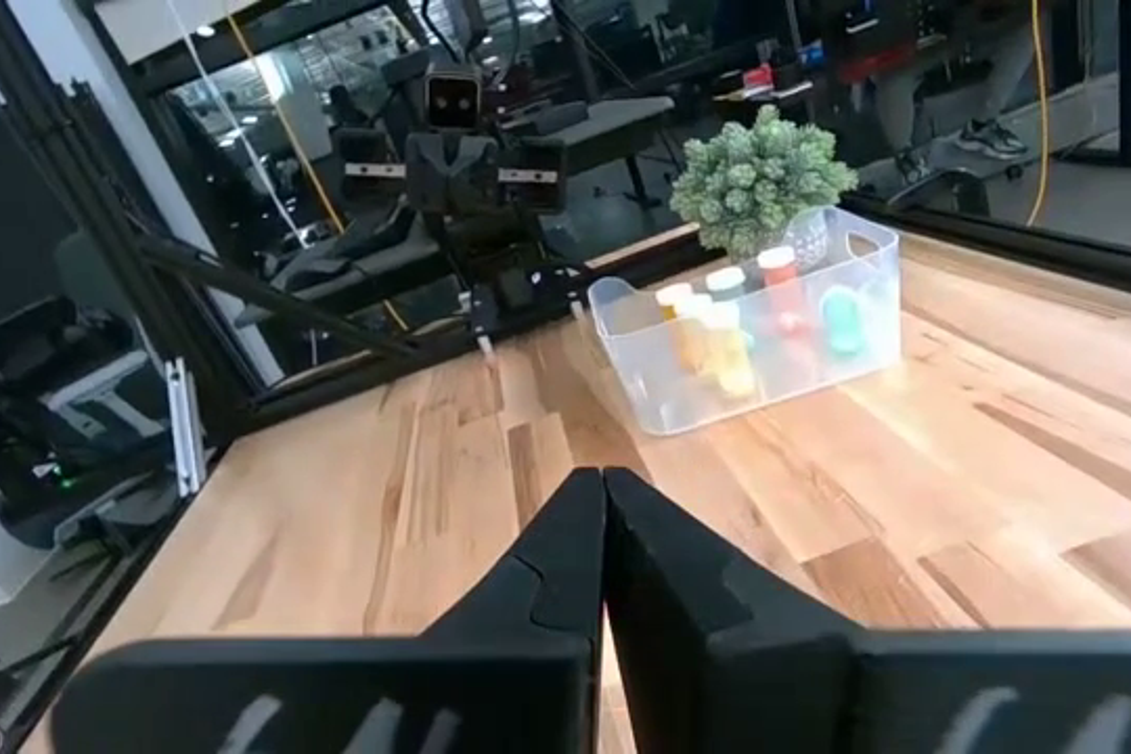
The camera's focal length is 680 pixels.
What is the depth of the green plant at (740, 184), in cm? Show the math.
Physical size ≈ 14.0 cm
Edge pixels: (684, 219), (827, 133)
Size in the image = √((827 − 684)² + (219 − 133)²) = 167 px
Depth = focal length × physical size ÷ size in the image = 680 × 14.0 ÷ 167 = 57.0 cm
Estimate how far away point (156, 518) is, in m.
0.620
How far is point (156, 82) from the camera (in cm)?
330.8
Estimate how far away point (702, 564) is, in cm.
7.1
